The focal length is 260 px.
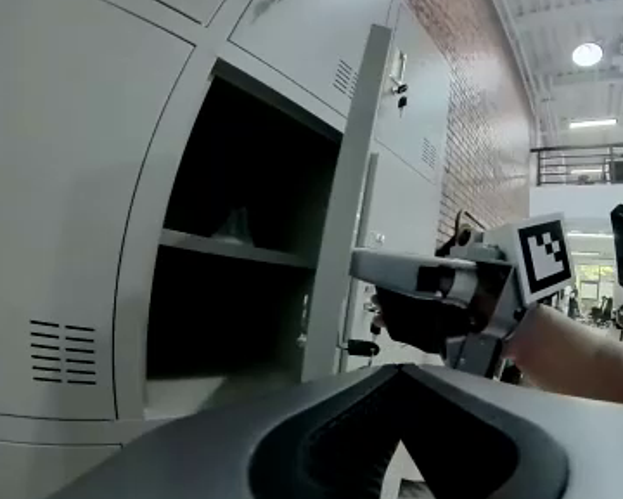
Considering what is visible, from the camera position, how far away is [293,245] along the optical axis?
1.642 feet

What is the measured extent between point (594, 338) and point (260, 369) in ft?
1.590

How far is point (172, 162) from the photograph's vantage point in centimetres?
27.6

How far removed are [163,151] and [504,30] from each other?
16.770 ft

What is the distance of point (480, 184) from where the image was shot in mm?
1839

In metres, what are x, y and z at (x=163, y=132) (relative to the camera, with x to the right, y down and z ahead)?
(-0.164, -0.121, 0.267)

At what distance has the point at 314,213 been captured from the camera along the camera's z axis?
1.538 ft

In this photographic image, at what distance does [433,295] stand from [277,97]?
1.106 feet

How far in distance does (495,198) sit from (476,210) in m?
0.622

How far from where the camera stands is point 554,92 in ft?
10.385

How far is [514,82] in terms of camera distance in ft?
9.142

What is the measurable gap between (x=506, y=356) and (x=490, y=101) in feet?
9.650

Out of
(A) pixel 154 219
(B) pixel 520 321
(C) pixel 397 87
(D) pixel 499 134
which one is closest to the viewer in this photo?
(B) pixel 520 321

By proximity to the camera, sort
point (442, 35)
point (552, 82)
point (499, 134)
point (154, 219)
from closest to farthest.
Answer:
point (154, 219)
point (442, 35)
point (499, 134)
point (552, 82)

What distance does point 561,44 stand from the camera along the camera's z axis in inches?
93.01

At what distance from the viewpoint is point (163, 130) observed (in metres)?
0.267

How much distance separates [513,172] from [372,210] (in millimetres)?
3330

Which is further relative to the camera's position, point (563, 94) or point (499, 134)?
point (563, 94)

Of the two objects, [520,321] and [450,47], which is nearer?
[520,321]

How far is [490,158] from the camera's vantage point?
2.007 metres

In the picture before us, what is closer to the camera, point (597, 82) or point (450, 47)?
point (450, 47)

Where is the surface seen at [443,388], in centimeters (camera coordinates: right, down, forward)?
(4.1, 4.7, 7.2)

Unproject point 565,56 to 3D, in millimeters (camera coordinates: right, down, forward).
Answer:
(4177, -3568, 2506)
